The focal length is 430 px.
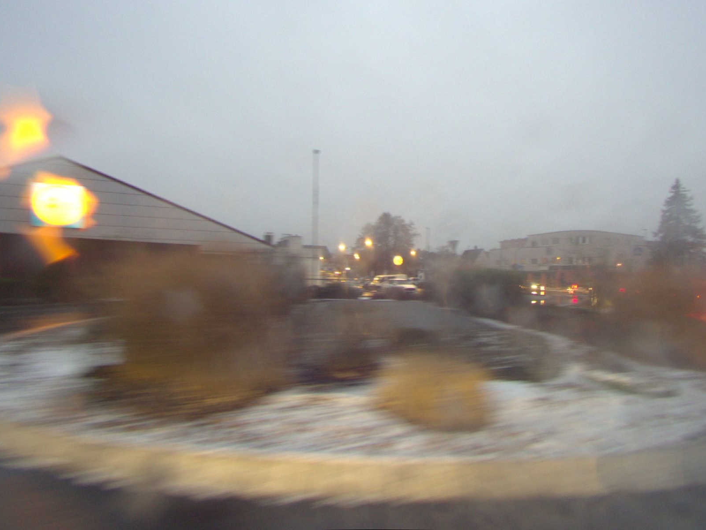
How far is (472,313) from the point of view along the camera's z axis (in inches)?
364

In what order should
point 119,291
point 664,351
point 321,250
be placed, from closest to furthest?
point 119,291, point 664,351, point 321,250

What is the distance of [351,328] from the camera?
16.0 feet

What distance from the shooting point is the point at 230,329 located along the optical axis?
4.12m

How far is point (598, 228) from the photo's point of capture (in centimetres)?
7570

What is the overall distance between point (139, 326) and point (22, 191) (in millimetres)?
27662

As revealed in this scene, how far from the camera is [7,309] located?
17.2 meters

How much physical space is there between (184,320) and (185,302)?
171 millimetres

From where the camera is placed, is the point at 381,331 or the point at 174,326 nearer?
the point at 174,326

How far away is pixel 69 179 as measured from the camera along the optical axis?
26.9 metres

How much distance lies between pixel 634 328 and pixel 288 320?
237 inches

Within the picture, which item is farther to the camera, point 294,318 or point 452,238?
point 452,238

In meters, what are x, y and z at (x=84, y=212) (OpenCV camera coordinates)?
(-16.15, -3.01, 27.30)

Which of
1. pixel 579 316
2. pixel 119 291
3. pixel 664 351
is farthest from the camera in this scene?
pixel 579 316

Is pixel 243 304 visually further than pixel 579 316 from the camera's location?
No

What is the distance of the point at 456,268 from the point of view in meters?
12.0

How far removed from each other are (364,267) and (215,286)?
56.2m

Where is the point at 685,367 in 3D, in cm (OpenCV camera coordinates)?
(461, 137, 573)

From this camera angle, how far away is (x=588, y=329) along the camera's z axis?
19.0ft

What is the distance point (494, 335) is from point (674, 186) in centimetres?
6464

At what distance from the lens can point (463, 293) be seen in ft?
32.0

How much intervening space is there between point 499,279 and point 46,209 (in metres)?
27.3

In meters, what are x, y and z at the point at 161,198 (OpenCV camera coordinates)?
(-12.23, -4.10, 28.82)
